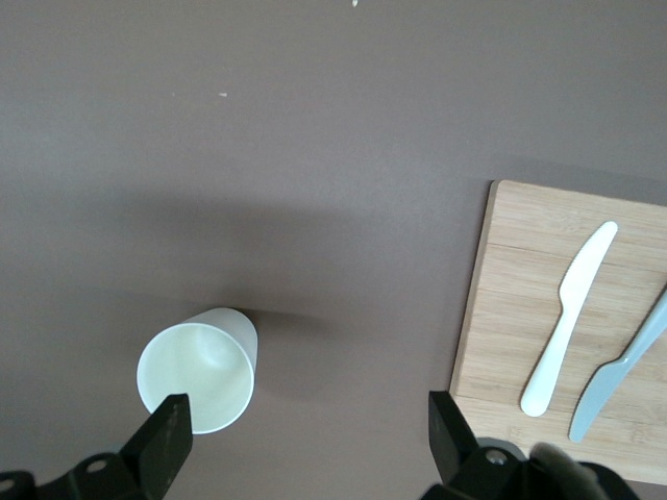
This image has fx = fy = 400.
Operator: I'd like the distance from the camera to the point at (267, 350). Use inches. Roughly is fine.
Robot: 13 inches
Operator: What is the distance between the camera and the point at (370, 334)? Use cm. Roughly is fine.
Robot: 34 centimeters
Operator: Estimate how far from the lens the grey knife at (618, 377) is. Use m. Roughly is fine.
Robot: 0.34 meters
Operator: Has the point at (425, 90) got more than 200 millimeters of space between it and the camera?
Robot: yes
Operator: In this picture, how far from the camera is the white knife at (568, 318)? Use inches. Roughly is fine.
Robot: 13 inches
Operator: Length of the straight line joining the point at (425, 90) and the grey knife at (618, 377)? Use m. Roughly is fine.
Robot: 0.29 meters
